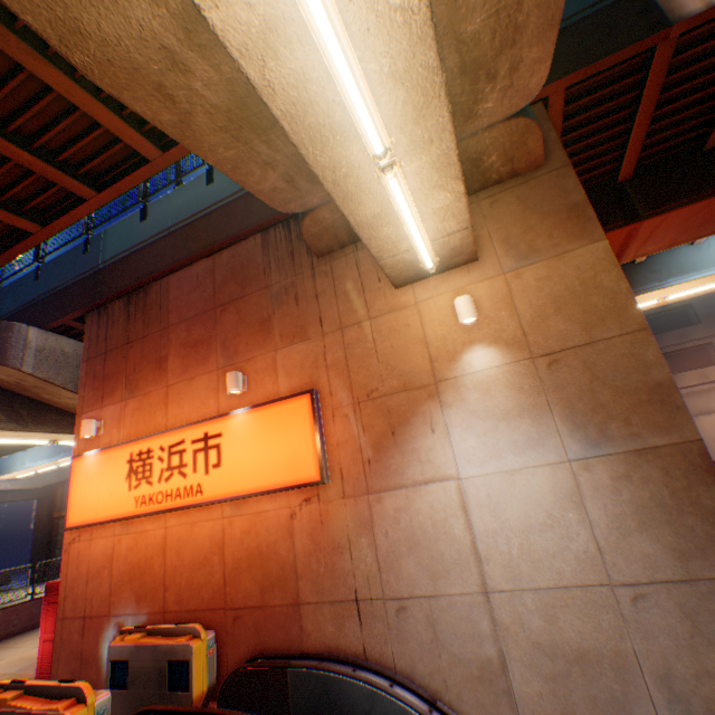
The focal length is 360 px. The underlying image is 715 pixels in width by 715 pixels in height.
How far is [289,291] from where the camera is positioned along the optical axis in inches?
299

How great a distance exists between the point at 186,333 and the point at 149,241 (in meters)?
3.65

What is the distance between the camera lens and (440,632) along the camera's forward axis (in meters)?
4.98

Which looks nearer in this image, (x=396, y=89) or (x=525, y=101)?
(x=396, y=89)

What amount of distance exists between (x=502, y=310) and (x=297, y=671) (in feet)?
20.3

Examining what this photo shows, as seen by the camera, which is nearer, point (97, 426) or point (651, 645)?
point (651, 645)

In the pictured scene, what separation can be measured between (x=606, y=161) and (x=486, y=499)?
878 cm

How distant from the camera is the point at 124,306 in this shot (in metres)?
9.73

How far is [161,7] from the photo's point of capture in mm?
2900

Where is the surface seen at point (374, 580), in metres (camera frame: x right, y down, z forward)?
(0.27, 3.42, 5.49)

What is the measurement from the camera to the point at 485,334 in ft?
18.9

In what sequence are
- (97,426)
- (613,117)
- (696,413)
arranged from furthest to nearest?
(696,413)
(97,426)
(613,117)

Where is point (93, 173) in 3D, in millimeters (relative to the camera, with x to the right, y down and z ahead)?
(-5234, -3641, 7082)

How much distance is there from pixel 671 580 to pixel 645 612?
0.50m

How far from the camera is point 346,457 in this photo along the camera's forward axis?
6.16m

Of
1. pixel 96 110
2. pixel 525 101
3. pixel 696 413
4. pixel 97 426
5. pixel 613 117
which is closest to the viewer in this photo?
pixel 525 101

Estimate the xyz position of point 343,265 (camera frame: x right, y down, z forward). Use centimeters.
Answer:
(-28, -186, 721)

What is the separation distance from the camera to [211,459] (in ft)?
23.1

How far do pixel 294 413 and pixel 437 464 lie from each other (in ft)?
8.78

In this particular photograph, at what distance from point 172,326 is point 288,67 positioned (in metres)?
7.26

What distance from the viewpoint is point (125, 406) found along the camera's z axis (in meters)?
8.70

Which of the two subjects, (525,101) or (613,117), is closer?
(525,101)

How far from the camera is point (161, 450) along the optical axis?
7.62 meters
